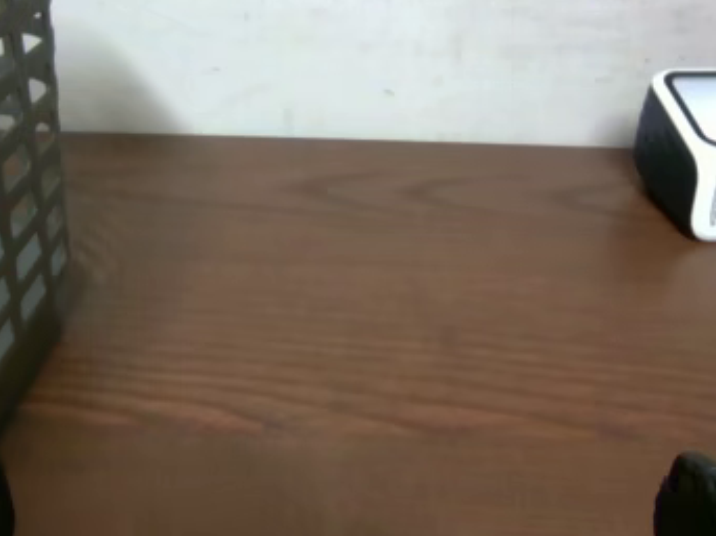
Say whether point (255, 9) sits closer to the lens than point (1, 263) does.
No.
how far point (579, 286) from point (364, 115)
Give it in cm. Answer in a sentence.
In the real scene, point (579, 286) and point (364, 115) are separated by 25.9 cm, point to point.
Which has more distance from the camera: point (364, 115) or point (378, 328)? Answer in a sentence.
Between point (364, 115) and point (378, 328), the one that lies farther from the camera is point (364, 115).
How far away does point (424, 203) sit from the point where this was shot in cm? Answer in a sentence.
Point (424, 203) is at a depth of 51.4 cm.
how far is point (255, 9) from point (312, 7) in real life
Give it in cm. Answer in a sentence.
The Euclidean distance from point (312, 7) to point (255, 9) measures 4.6 cm.
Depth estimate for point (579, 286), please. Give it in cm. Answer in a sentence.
In camera coordinates, point (579, 286) has a depth of 43.0 cm.
